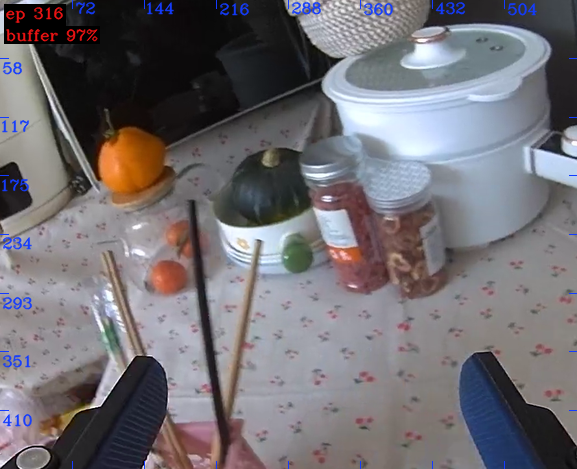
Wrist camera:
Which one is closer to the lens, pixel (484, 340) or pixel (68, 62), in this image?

Pixel (484, 340).

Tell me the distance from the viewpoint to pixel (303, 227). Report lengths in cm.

About 49.0 centimeters.

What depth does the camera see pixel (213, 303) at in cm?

About 53.9 centimeters.

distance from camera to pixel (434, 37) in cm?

About 42.8 centimeters.

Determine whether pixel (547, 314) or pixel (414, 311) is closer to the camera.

Pixel (547, 314).

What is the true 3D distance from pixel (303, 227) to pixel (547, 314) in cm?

About 25.3 centimeters.

